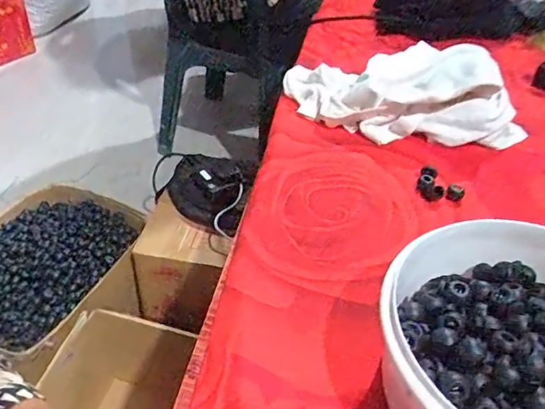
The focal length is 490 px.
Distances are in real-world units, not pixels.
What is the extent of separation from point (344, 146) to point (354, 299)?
0.650 feet

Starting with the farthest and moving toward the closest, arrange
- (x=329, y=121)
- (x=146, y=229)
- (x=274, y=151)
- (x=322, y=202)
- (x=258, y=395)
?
(x=146, y=229) → (x=329, y=121) → (x=274, y=151) → (x=322, y=202) → (x=258, y=395)

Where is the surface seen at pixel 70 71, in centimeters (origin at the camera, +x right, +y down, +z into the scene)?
(-71.9, -47.2, 173.9)

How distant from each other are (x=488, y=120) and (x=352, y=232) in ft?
0.66

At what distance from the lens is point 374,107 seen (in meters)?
0.50

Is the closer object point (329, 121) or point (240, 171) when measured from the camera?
point (329, 121)

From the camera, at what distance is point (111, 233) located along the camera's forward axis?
818 millimetres

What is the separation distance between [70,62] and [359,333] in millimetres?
1782

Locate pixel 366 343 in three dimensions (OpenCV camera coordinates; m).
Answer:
(0.062, 0.091, 0.321)

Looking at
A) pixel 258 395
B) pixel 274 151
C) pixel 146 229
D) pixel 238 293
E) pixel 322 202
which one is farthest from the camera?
pixel 146 229

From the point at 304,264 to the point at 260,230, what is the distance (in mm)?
48

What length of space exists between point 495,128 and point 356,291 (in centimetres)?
25.3

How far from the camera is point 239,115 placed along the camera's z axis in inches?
51.30

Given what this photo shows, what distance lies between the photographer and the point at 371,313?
0.34 meters

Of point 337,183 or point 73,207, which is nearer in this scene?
point 337,183

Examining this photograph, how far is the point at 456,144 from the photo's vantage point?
1.630 ft

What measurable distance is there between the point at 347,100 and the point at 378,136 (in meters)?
0.05

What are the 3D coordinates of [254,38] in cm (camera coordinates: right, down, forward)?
(-3.7, -34.9, 102.7)

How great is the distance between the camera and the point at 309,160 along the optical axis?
47.8cm

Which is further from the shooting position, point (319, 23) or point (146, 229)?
point (146, 229)

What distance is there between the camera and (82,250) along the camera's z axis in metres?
0.77

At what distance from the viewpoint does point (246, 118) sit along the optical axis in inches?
51.16

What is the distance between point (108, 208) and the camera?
0.86 m
